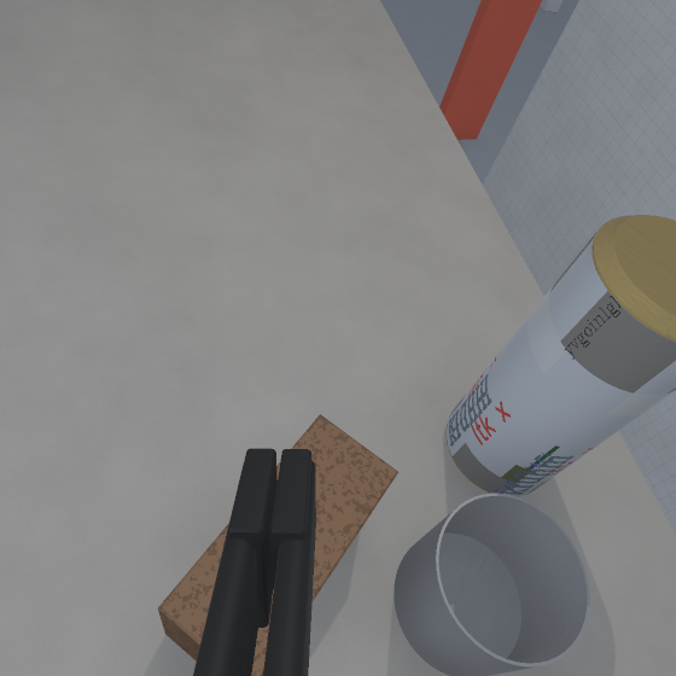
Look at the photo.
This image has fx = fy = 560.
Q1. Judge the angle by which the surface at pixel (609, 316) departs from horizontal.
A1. 90 degrees

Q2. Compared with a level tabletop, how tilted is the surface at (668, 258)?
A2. 0 degrees

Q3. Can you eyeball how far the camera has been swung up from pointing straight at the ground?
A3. 37 degrees

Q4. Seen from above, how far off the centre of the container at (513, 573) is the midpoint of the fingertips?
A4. 0.090 meters

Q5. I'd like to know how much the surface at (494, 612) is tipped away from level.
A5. 0 degrees

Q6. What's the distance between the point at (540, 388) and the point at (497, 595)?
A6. 0.096 meters

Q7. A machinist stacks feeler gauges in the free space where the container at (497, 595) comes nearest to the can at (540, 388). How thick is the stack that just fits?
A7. 0.021 meters

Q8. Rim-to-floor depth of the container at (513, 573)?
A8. 0.048 meters

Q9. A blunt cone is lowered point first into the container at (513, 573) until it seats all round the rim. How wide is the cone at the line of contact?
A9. 0.054 meters

